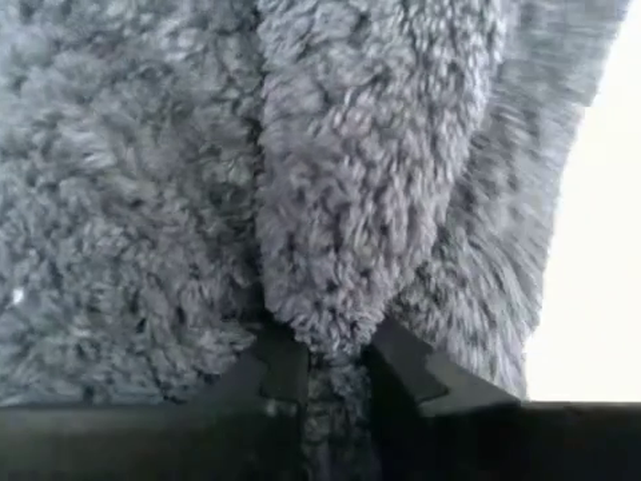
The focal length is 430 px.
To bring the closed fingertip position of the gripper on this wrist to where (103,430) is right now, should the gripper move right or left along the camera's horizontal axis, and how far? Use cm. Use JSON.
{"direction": "left", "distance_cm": 2.0}

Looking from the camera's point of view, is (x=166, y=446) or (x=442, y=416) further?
(x=442, y=416)

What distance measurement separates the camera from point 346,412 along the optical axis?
0.082 meters

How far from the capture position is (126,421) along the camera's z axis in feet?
0.110

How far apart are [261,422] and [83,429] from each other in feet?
0.047

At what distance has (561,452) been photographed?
0.038 m

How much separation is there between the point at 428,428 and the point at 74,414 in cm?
4.5

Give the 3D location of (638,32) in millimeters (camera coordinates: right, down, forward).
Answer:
(135, -88, 193)

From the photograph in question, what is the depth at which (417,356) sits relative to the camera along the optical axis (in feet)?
0.243

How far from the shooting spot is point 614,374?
242mm

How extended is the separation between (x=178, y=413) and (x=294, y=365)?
3.7cm

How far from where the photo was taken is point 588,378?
23.4cm

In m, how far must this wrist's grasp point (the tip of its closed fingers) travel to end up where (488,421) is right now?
0.066

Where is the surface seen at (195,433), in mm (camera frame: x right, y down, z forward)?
(-10, 16, 34)

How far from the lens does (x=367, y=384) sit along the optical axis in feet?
0.275

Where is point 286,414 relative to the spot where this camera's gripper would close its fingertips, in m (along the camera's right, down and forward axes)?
(-0.006, 0.001, -0.057)

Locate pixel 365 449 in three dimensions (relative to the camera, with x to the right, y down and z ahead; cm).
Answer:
(0.8, 4.0, 8.3)

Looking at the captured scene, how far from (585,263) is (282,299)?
0.183m

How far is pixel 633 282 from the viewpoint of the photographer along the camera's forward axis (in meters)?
0.231

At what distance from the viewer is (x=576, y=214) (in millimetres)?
203

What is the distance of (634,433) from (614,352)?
0.243 meters

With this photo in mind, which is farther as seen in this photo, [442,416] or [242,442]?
[442,416]

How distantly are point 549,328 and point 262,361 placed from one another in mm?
189
